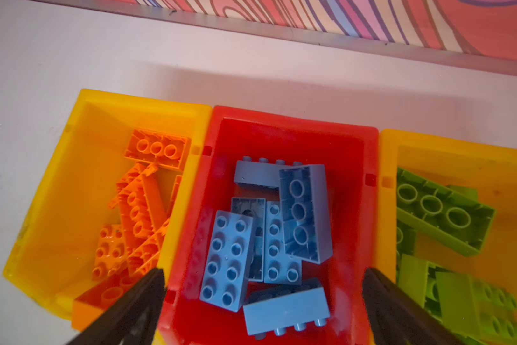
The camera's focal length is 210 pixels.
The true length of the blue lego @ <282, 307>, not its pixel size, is 2.4 in.
